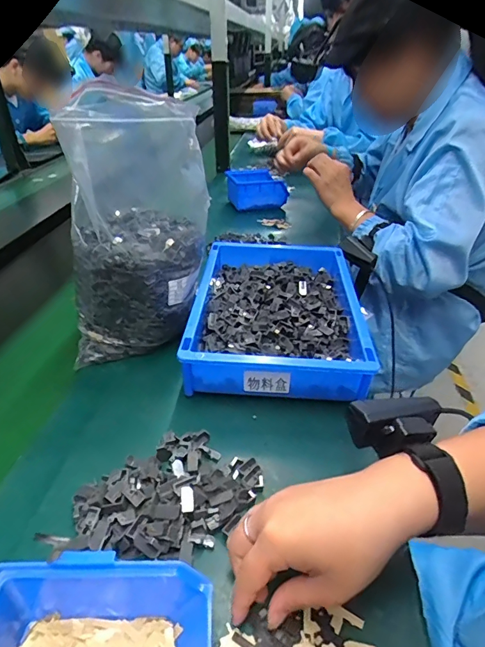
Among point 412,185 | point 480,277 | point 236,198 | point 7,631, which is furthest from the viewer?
point 236,198

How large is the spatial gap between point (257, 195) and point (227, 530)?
0.840m

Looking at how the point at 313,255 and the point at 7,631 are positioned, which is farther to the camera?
the point at 313,255

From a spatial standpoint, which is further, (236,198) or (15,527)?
(236,198)

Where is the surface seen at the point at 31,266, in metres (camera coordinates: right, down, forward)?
(-0.406, -0.110, 0.801)

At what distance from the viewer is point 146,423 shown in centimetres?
45.5

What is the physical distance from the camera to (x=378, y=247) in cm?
69.6

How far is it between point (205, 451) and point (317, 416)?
13.2 centimetres

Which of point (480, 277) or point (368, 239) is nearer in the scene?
point (368, 239)

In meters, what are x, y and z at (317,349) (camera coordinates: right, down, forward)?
(0.089, 0.031, 0.492)

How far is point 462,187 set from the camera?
24.61 inches

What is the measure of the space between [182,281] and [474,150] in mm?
473

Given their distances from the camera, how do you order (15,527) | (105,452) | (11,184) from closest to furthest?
(15,527)
(105,452)
(11,184)

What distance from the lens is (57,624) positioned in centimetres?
28.3

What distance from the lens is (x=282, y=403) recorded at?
1.537ft

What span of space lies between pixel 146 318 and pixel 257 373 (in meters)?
0.154

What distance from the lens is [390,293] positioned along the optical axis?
0.737m

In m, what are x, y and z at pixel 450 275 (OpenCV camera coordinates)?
(0.341, -0.078, 0.682)

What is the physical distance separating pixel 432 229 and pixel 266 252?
259 millimetres

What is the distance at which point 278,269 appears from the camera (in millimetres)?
661

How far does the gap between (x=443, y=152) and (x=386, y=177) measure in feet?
0.771

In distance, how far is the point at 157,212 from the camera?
0.573 meters

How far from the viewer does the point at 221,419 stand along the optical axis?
466 mm
